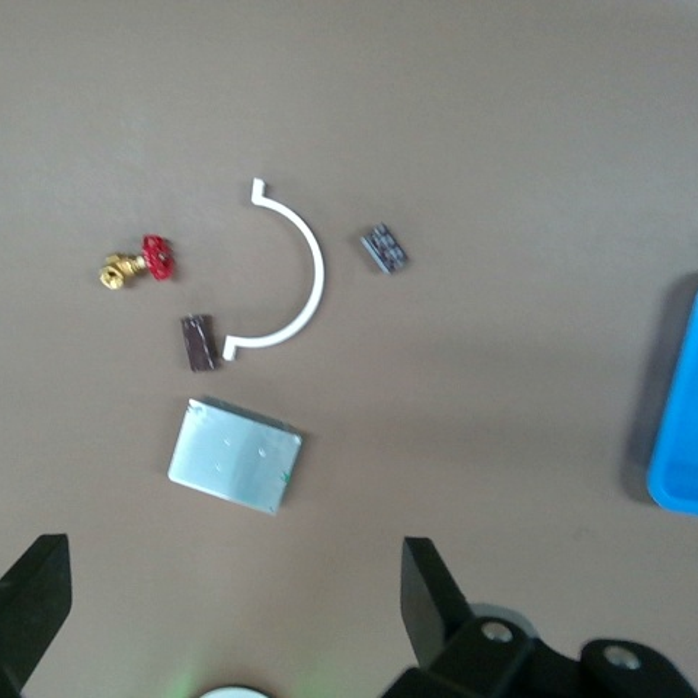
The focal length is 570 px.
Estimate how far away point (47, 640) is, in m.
0.135
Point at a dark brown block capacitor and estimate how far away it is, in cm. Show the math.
Position in the image: (197, 326)
Opposite edges: (194, 314), (202, 369)
Span in pixels = sqrt((202 - 194)^2 + (369 - 314)^2) = 56 px
Physical span: about 6.2 cm
Depth = focal length * physical span / span in pixels = 570 * 6.2 / 56 = 63.1 cm
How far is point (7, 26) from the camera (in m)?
0.612
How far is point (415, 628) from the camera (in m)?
0.134
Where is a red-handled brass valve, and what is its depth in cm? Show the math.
Position in the image: (157, 261)
Opposite edges: (106, 267), (171, 254)
Span in pixels = sqrt((171 - 106)^2 + (267 - 254)^2) = 66 px
Physical span: about 7.3 cm
Depth = focal length * physical span / span in pixels = 570 * 7.3 / 66 = 63.0 cm
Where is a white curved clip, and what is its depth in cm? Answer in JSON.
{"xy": [231, 342], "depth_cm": 63.0}
